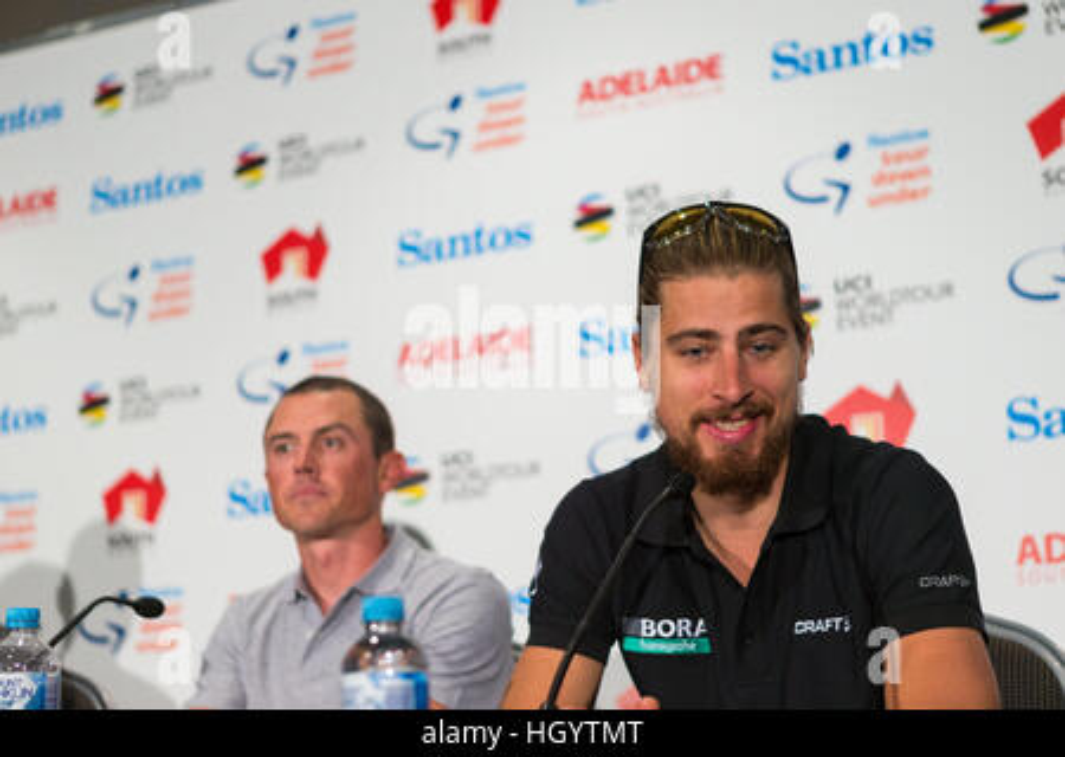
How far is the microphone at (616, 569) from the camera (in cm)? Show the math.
Opposite edges: (680, 473), (542, 706)
Actual size across the view ≈ 26.9 cm
Apparent size = √((680 − 542)² + (706 − 473)²) = 271 px
Focal length ≈ 1380 px
Distance from the camera = focal length × actual size ÷ apparent size = 1380 × 26.9 ÷ 271 = 137.0 cm
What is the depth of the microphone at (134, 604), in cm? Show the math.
Opposite edges: (48, 640), (166, 607)
Actual size across the view ≈ 16.2 cm
Apparent size = √((166 − 48)² + (640 − 607)²) = 123 px
Distance from the camera = focal length × actual size ÷ apparent size = 1380 × 16.2 ÷ 123 = 181.8 cm
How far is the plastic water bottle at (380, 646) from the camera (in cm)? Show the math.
Opposite edges: (385, 595), (385, 709)
Actual size across the view ≈ 10.9 cm
Apparent size = 709 − 595 = 114 px
Distance from the camera = focal length × actual size ÷ apparent size = 1380 × 10.9 ÷ 114 = 131.9 cm
